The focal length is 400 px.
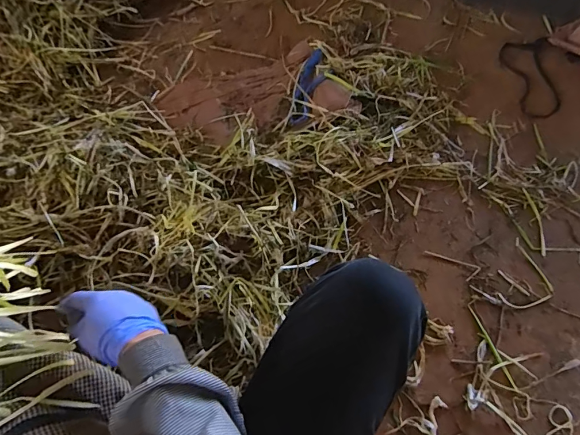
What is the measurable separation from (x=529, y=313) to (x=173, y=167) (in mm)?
808

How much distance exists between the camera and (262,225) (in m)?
0.864

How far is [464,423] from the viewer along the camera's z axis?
66.9 cm

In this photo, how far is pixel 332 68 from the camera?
3.537ft

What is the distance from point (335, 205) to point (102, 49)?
0.841m

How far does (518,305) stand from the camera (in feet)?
2.478

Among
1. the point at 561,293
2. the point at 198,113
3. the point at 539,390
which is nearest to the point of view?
the point at 539,390

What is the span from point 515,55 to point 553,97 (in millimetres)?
169

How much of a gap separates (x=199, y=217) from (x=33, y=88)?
2.161 ft

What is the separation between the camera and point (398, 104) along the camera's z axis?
99.0 cm

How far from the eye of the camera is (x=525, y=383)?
0.683 m

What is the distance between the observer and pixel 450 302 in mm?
774

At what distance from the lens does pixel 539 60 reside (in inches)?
41.46

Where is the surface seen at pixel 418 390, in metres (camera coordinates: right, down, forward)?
(0.230, 0.310, 0.704)

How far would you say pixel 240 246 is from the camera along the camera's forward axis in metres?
0.804

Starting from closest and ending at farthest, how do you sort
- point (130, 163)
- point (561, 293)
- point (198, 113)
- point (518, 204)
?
point (561, 293) → point (518, 204) → point (130, 163) → point (198, 113)

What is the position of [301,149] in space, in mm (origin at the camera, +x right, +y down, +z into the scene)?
(29, -155, 925)

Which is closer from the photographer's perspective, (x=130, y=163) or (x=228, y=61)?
(x=130, y=163)

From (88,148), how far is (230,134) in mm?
319

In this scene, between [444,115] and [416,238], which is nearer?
[416,238]

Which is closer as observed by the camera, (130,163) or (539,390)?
(539,390)

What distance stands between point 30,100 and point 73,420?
0.968 meters

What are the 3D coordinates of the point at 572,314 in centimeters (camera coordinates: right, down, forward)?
(54.6, 18.7, 73.2)
